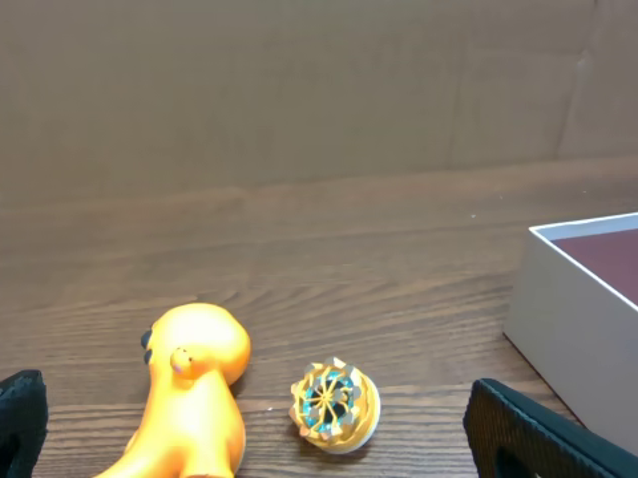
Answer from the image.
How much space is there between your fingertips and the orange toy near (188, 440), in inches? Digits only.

5.1

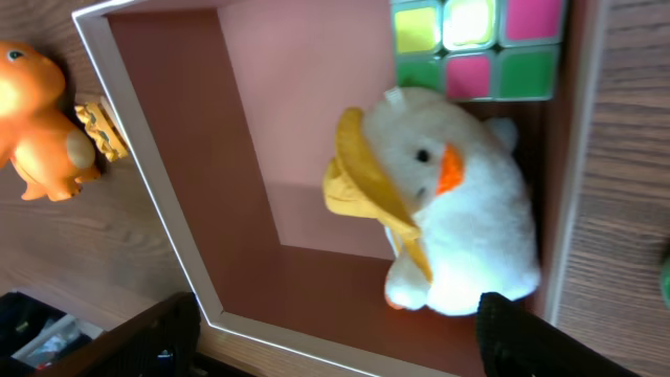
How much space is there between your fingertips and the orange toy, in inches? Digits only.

13.1

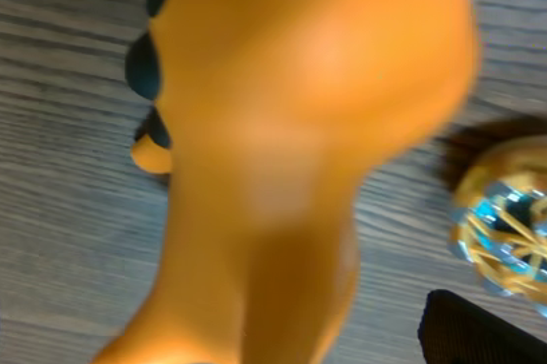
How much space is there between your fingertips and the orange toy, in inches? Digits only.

2.2

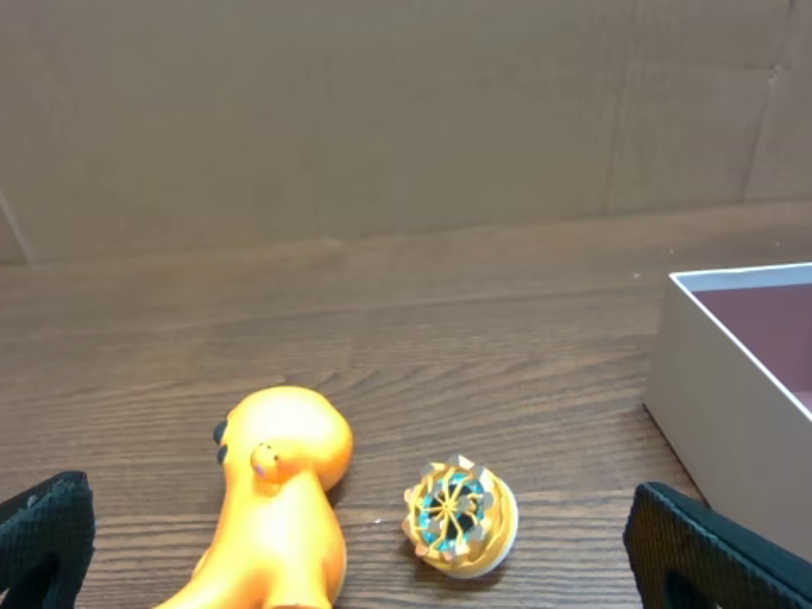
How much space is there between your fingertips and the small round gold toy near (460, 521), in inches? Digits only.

6.7

